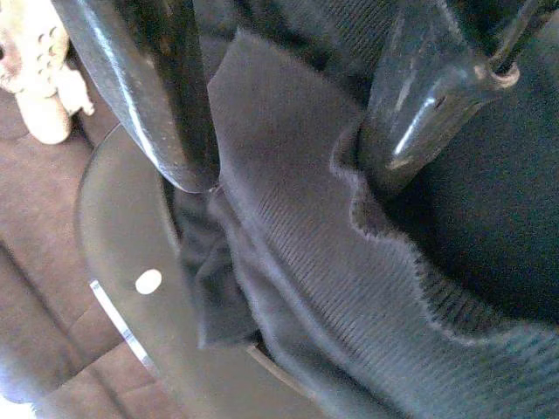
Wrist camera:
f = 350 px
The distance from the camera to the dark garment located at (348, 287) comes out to 3.2 inches.
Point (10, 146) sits 31.6 inches from the camera.
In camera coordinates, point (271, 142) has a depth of 4.0 inches.
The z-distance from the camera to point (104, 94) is 2.5 inches.
